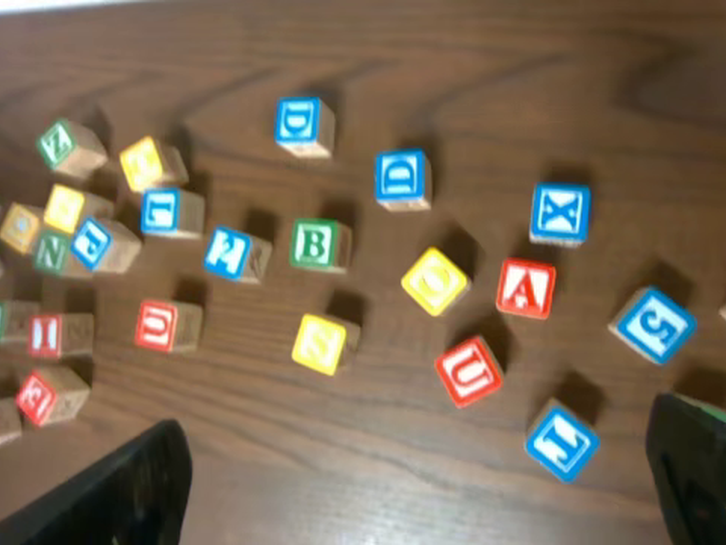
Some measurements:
Operator: Trading the positions of the blue-faced cube located at (304, 114) and the animal-picture cube located at (469, 370), which of them, the blue-faced cube located at (304, 114) or the animal-picture cube located at (469, 370), moves to the left?
Robot: The animal-picture cube.
Operator: Suppose a robot labels objects in order along a horizontal pass, and the blue-faced cube located at (304, 114) gets an earlier label than the animal-picture cube located at (469, 370). Did it start at the left or right?
Robot: Left.
